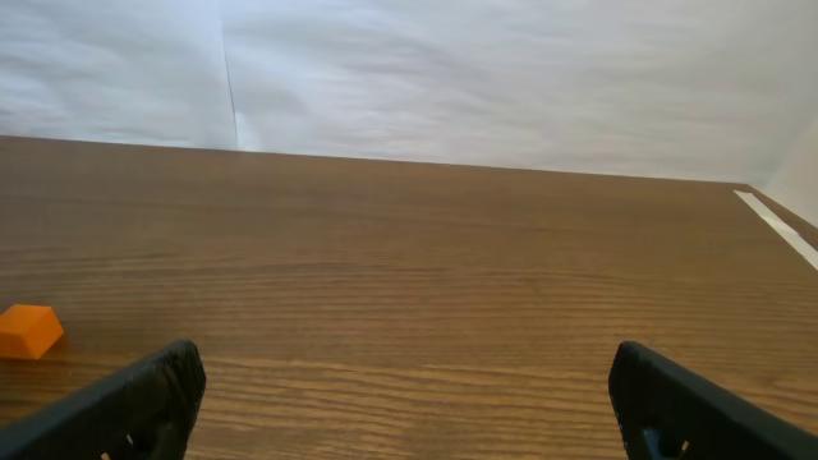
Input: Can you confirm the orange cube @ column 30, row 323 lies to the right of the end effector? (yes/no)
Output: no
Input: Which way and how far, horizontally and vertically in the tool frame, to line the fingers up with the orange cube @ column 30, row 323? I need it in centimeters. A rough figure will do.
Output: left 26 cm, then down 12 cm
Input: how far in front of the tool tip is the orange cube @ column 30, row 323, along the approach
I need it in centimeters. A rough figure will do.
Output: ~15 cm
